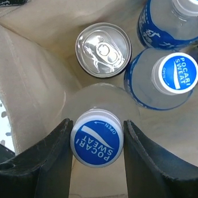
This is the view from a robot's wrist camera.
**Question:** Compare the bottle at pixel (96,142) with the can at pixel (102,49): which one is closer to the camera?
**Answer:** the bottle

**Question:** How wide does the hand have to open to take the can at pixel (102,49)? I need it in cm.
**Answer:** roughly 5.4 cm

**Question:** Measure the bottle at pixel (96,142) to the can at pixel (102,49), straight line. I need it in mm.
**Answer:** roughly 123 mm

